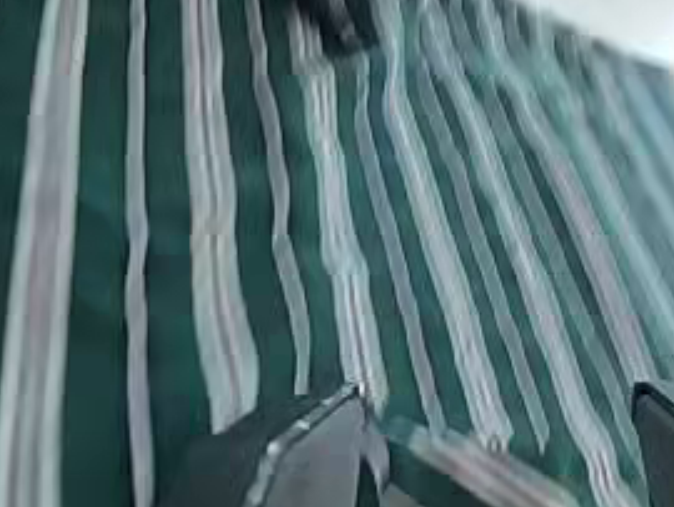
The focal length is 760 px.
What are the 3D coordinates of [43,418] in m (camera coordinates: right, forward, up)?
(-0.056, 0.155, -0.032)

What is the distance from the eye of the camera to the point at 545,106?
36.1 cm

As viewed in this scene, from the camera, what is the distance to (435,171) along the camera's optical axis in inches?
11.06

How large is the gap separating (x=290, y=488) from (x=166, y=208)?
149 mm

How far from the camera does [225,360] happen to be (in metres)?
0.180

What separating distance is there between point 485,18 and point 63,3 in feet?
0.700

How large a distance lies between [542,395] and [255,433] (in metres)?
0.166

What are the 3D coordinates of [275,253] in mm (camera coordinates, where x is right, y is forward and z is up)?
(-16, 214, -1)

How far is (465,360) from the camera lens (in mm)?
219

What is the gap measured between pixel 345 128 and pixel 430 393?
10.7cm

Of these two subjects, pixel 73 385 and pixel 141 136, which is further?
pixel 141 136

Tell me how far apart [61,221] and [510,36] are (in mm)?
272

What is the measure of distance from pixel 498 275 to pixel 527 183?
0.065m

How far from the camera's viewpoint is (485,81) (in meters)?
0.347

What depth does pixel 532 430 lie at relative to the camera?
0.689ft

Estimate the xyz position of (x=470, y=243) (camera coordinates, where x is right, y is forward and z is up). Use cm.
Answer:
(4.6, 26.2, 0.4)

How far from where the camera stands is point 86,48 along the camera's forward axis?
0.788ft

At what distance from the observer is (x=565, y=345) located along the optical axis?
24.6cm

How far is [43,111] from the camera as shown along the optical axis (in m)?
0.216
